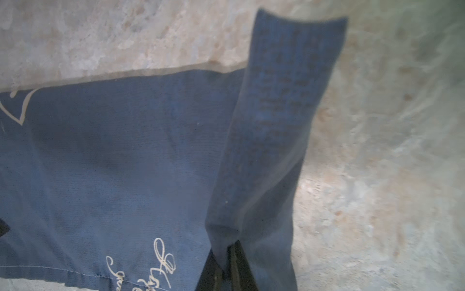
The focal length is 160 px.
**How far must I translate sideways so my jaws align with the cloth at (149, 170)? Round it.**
left by 8 centimeters

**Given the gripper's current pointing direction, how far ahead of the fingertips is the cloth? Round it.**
8 centimeters

